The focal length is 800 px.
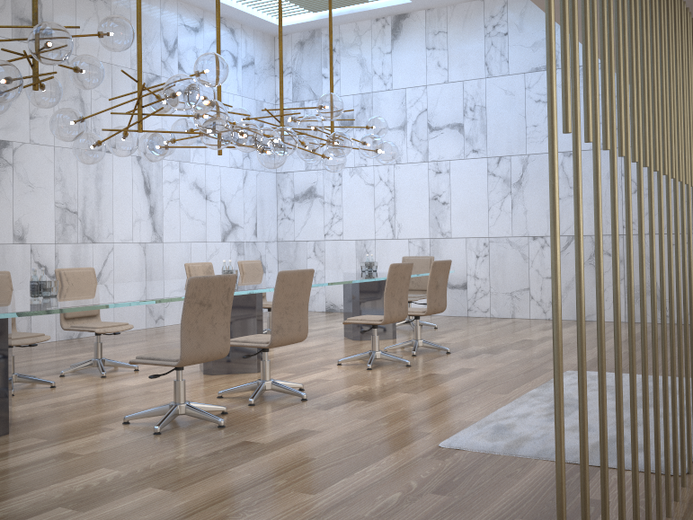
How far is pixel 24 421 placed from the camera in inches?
216

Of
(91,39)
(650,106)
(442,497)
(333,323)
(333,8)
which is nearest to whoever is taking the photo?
(650,106)

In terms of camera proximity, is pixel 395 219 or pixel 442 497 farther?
pixel 395 219

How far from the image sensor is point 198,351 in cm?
518

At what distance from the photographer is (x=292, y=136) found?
744 cm

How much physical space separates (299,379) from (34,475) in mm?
3115

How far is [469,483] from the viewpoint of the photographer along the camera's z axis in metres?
3.97

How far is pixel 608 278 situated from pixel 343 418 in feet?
23.8

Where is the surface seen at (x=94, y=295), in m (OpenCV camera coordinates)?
(-1.84, 0.26, 5.80)

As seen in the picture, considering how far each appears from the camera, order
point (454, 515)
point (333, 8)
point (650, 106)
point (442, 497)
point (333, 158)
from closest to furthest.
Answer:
point (650, 106) < point (454, 515) < point (442, 497) < point (333, 158) < point (333, 8)

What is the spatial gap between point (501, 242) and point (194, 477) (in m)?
8.96

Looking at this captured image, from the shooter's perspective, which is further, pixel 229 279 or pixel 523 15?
pixel 523 15

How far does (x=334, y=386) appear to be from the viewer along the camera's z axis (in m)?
6.67

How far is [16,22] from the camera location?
9.58m

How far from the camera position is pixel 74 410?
5.81m

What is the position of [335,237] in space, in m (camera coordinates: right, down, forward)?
(-0.19, -0.39, 13.85)

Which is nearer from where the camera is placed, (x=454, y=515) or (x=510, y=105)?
(x=454, y=515)

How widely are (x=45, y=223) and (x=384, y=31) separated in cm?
648

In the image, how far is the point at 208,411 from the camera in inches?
226

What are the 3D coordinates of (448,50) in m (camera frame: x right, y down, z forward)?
(1.63, -3.37, 12.73)

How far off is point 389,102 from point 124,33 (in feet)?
25.4

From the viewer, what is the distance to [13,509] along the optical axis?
364cm

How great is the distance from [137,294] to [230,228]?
7.38 metres
